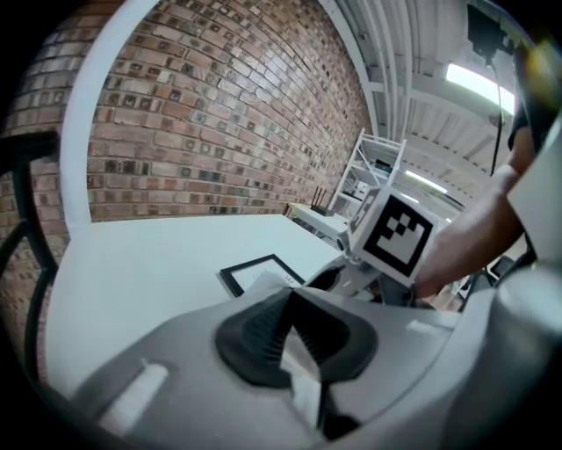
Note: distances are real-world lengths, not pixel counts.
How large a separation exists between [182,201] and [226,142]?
366 millimetres

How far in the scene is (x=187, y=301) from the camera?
0.162m

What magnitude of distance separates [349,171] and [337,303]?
7.635 feet

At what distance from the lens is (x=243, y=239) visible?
389 millimetres

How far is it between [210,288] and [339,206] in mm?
2382

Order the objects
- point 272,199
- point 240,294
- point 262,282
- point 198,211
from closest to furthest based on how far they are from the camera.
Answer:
point 262,282
point 240,294
point 198,211
point 272,199

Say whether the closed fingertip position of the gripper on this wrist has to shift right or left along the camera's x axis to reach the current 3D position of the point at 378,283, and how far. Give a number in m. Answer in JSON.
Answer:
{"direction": "right", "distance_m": 0.077}

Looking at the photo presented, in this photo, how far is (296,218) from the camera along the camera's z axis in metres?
1.204

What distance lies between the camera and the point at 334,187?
5.968 ft

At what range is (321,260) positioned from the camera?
0.438 metres

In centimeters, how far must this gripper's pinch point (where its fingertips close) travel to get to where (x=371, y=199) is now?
10.9

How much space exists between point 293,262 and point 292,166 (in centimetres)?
85.0

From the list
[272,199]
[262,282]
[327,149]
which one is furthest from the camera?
[327,149]

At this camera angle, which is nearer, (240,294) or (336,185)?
(240,294)

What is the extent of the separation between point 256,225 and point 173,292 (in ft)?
1.220

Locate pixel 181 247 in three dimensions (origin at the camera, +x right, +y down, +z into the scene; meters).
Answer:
(-0.233, 0.057, 0.256)

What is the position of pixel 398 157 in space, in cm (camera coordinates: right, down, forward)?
(155.3, -87.8, 133.6)

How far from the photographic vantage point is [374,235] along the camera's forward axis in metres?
0.094

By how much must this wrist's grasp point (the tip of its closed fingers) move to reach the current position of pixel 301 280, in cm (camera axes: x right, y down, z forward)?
(3.7, 8.9, 19.6)

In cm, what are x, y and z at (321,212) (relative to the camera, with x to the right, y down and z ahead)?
(37.0, -10.0, 122.8)

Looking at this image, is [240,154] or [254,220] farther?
[240,154]

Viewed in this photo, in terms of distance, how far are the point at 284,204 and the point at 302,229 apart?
0.564 m

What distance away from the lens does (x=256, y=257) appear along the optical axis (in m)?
0.336

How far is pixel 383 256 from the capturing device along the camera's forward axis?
0.089m

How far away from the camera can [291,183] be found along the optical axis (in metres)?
1.103

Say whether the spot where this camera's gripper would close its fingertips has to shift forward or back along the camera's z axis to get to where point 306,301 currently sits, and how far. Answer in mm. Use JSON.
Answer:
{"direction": "back", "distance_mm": 27}

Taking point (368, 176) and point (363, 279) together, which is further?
point (368, 176)
